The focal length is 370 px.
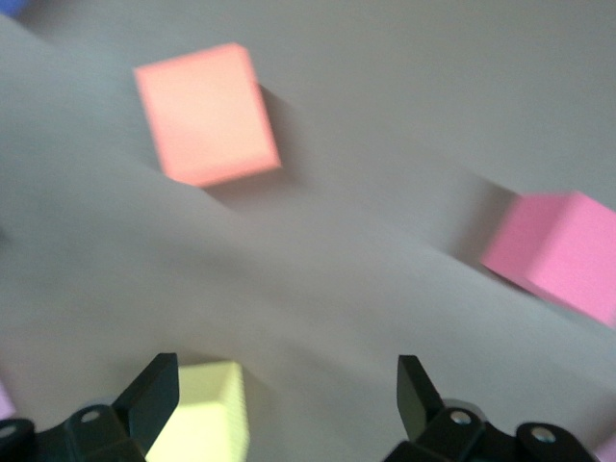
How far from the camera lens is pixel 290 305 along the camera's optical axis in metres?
0.276

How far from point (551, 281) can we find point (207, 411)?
22.0 centimetres

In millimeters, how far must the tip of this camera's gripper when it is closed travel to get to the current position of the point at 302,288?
114

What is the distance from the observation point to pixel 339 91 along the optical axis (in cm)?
26.5

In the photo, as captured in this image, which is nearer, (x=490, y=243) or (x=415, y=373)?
(x=415, y=373)

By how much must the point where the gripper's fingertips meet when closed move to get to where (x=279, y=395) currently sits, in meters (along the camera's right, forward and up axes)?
(-0.013, 0.118, -0.059)

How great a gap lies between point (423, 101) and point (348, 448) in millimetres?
267

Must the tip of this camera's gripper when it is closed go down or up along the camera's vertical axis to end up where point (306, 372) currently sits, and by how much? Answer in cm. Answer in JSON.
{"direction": "down", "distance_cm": 4.1}

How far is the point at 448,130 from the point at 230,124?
6.26 inches

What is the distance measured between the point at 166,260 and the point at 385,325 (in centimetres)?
16.9

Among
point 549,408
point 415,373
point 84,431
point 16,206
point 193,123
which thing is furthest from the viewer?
point 549,408

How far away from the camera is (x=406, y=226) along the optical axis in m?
0.275

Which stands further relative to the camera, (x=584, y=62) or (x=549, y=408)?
(x=549, y=408)

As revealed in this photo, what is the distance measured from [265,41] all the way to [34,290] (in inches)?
9.61

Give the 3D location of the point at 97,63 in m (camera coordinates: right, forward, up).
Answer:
(-0.149, 0.258, 0.120)

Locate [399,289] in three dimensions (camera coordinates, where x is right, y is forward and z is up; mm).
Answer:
(66, 278, -40)

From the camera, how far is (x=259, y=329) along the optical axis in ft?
0.910

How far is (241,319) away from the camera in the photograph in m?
0.276

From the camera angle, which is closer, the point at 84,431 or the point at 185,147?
the point at 84,431

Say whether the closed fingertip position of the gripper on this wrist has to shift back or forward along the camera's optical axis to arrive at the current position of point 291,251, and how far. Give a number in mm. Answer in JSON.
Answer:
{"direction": "forward", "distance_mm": 109}

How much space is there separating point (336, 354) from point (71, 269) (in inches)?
8.02

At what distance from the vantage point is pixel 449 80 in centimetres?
26.8

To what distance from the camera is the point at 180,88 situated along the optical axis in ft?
0.665

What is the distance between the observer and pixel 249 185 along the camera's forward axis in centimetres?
26.7

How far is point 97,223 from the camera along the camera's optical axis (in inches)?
10.50

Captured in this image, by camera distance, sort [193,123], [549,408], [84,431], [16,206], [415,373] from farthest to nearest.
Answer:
[549,408], [16,206], [193,123], [415,373], [84,431]

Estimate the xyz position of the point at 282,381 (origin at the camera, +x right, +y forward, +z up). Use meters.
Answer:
(-0.022, 0.281, -0.111)
